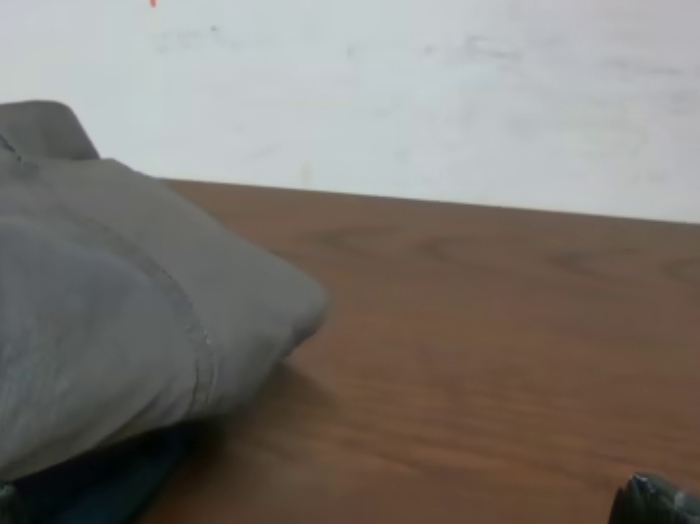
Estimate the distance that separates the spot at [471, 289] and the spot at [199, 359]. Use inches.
About 12.2 in.

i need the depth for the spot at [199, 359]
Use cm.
Somewhere near 20.0 cm.

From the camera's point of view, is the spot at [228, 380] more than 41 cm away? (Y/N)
N.

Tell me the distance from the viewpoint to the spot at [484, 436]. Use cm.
Approximately 34.3 cm.

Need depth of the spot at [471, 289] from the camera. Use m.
It's about 0.477 m away.

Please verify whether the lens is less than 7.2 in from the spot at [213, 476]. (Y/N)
N.

